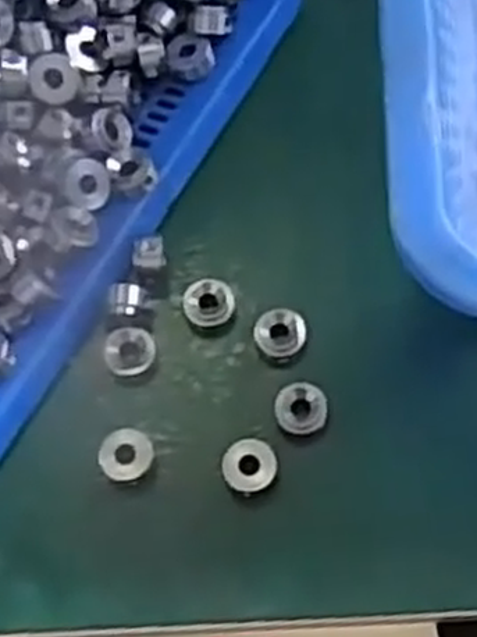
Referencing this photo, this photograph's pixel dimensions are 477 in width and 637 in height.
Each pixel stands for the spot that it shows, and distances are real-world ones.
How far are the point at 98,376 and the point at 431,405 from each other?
13.0cm

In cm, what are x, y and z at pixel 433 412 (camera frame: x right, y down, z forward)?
(7.6, 3.7, 40.7)

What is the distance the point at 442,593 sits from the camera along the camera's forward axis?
0.387m

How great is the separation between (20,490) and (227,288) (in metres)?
0.110

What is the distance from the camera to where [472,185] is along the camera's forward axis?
42.2cm

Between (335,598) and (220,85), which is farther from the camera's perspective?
(220,85)

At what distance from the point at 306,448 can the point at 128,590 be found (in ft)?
0.275

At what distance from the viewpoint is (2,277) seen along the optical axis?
1.324 feet

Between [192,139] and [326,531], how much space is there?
0.550 ft

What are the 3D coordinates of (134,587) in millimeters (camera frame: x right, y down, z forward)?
(-38, 98, 381)

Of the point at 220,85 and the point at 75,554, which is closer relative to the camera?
the point at 75,554

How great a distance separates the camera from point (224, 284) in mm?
411

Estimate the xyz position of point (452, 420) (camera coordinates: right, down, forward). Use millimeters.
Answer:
(84, 40, 407)

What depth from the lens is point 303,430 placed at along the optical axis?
1.288ft

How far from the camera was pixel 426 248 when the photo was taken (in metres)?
0.310

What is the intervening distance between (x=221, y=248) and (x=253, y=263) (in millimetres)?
15

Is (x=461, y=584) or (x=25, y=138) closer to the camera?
(x=461, y=584)

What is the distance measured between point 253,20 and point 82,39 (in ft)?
0.238

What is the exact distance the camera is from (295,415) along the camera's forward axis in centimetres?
39.3

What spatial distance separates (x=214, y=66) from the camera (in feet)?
1.455

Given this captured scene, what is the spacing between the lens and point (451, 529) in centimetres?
39.3
